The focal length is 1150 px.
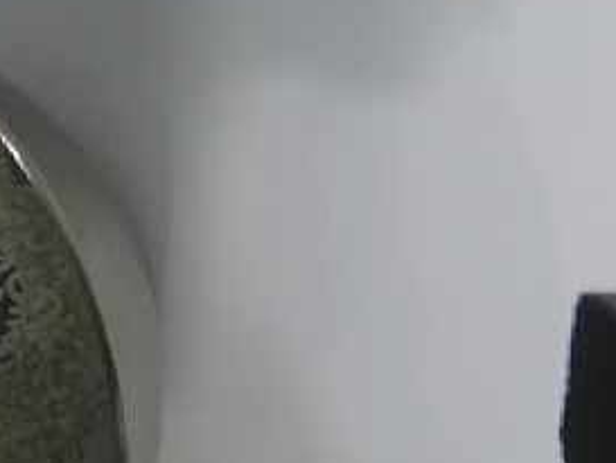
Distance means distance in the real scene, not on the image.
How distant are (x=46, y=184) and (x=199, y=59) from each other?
0.092 metres

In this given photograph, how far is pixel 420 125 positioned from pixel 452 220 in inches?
1.00

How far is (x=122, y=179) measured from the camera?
0.324 meters

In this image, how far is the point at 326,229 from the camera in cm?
31.4

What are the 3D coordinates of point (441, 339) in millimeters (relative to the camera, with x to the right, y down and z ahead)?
(34, 27, 310)

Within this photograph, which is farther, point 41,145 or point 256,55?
point 256,55

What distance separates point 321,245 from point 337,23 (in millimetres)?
59

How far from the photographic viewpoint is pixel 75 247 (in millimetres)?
234

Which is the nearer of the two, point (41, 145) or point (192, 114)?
point (41, 145)

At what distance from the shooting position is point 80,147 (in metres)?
0.322

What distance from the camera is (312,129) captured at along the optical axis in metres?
0.311

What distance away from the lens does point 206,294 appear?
1.059ft

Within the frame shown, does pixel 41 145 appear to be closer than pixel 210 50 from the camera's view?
Yes

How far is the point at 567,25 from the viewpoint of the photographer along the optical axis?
295 millimetres

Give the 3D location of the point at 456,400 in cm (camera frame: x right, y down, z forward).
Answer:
(3.7, 4.2, 31.1)

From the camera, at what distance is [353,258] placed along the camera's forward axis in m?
0.313

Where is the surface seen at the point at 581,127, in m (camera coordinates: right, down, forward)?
(0.067, -0.026, 0.297)

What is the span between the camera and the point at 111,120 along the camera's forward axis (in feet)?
1.061

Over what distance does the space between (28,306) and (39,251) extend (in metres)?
0.016

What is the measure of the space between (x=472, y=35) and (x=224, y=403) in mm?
120

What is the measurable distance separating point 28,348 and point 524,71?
157mm
